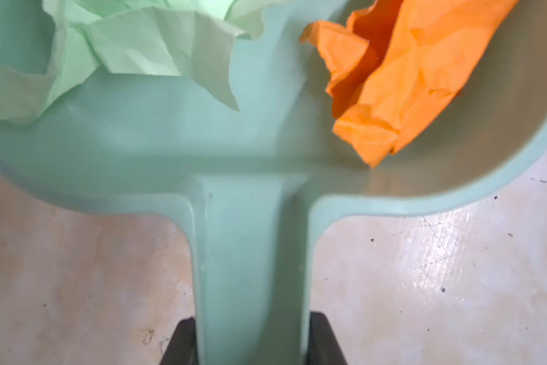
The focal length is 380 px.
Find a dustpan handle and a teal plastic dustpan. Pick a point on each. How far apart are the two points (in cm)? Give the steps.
Dustpan handle: pixel (237, 340), depth ≈ 7.6 cm
Teal plastic dustpan: pixel (147, 129), depth ≈ 10.4 cm
Gap across the image ≈ 4.7 cm
Depth gap = 10.4 − 7.6 = 2.8 cm
Straight-line distance = √(gap across the image² + depth gap²) = √(4.7² + 2.8²) = 5.5 cm
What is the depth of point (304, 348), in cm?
7.4
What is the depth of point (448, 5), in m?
0.078
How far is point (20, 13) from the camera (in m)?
0.096
